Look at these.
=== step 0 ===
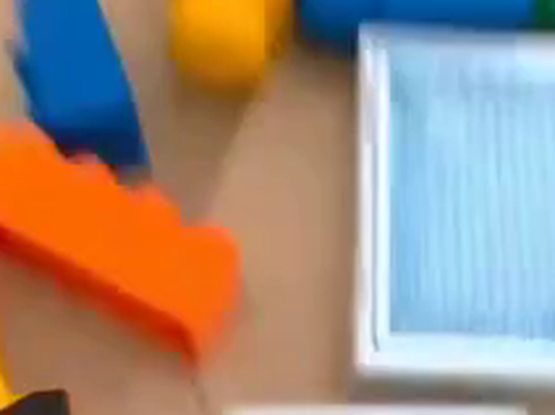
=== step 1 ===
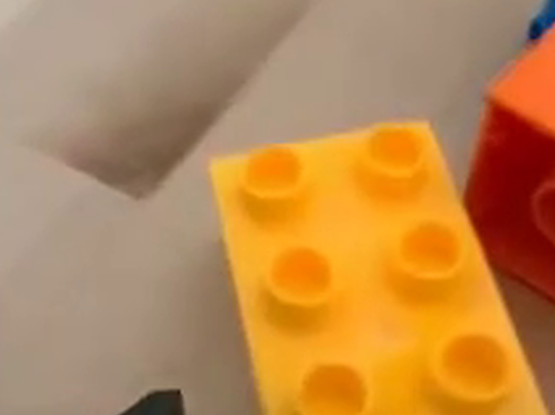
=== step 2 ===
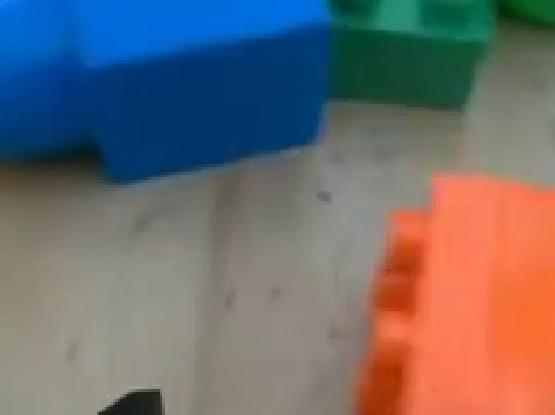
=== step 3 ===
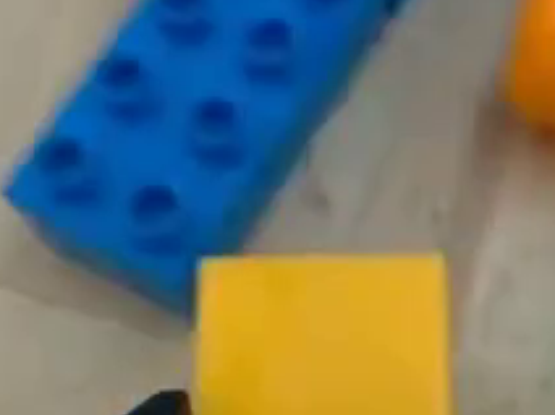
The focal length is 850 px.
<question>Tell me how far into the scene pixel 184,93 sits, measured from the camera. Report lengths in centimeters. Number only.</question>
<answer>13</answer>
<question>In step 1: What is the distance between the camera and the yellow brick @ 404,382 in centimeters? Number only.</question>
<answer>10</answer>
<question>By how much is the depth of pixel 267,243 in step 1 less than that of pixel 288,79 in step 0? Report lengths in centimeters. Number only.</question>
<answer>12</answer>
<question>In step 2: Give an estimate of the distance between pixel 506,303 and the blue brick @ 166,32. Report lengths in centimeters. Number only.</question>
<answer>6</answer>
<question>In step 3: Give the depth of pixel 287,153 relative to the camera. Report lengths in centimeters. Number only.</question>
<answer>13</answer>
